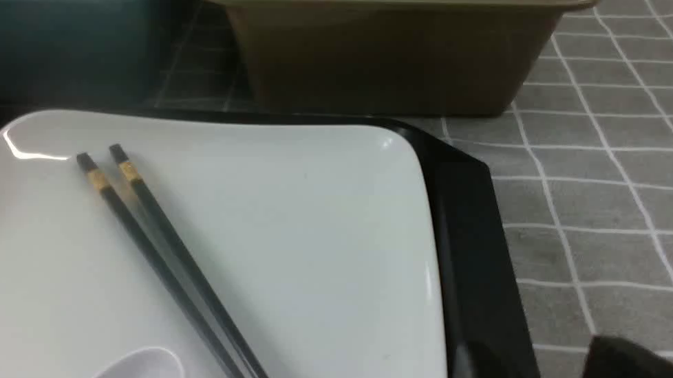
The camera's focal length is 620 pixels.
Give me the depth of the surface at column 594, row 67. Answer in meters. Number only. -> 0.455
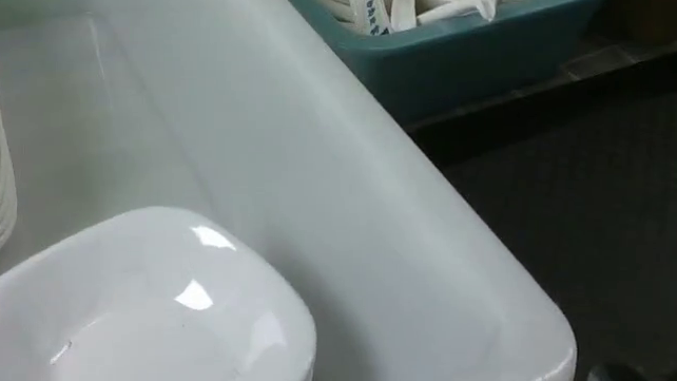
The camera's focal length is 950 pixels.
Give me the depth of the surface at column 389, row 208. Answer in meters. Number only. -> 0.361
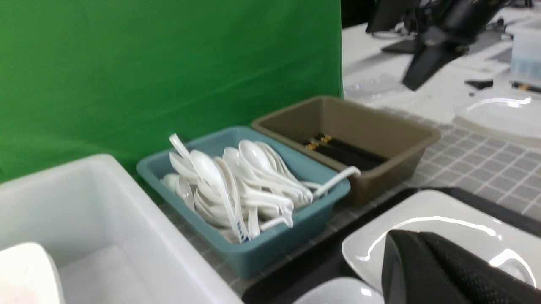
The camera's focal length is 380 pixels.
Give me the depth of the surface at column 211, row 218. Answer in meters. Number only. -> 0.554
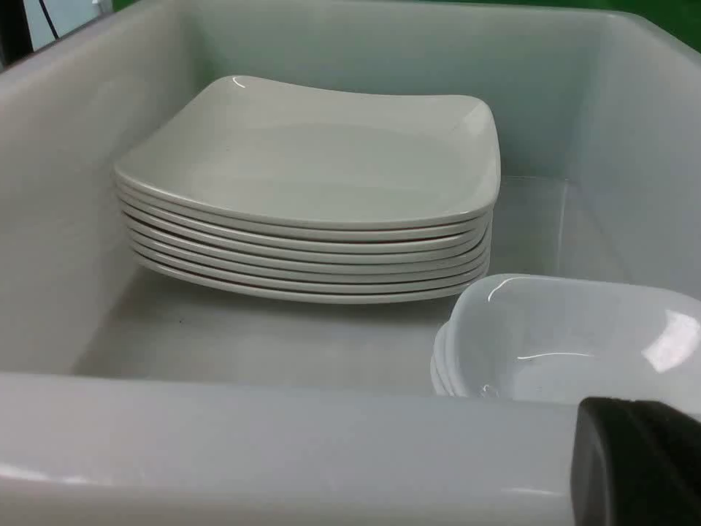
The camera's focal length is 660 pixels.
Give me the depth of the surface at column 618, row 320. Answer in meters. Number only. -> 0.296
